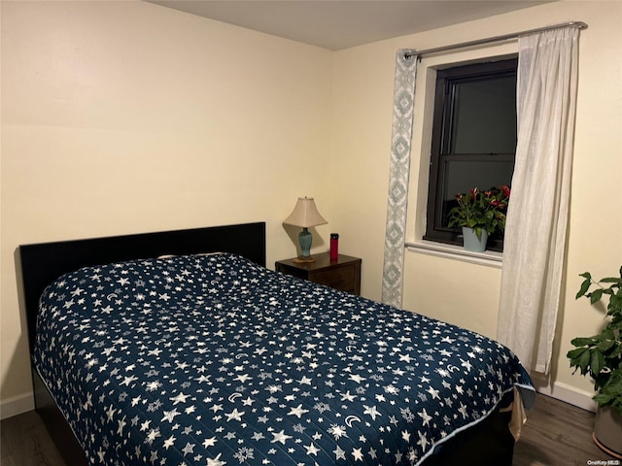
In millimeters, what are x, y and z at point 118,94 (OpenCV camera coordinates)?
(-1107, -795, 2568)

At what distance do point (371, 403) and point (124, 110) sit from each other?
7.03 ft

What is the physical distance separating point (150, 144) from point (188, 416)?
6.10ft

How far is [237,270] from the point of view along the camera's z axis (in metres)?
2.78

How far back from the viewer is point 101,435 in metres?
1.49

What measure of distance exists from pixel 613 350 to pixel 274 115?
253 centimetres

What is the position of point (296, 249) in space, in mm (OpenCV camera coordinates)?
(-114, 130, 3629)

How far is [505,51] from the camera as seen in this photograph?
2711mm

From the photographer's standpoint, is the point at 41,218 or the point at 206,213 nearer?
the point at 41,218

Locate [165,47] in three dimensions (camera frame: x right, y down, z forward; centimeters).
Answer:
(-88, -113, 271)

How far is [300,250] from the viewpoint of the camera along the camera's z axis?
141 inches

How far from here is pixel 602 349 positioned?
209cm

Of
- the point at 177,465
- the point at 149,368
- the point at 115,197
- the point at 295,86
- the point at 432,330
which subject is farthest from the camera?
the point at 295,86

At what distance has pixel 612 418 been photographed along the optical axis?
216cm

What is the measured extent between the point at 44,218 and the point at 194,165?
36.9 inches

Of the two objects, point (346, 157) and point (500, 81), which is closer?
point (500, 81)

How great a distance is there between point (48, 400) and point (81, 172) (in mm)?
1191

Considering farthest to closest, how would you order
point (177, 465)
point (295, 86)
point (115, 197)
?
point (295, 86)
point (115, 197)
point (177, 465)

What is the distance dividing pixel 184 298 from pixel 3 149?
1.16m

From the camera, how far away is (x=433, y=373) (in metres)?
1.66

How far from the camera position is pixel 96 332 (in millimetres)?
1930

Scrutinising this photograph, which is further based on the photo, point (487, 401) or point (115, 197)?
point (115, 197)

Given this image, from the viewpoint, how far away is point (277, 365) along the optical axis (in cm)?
169
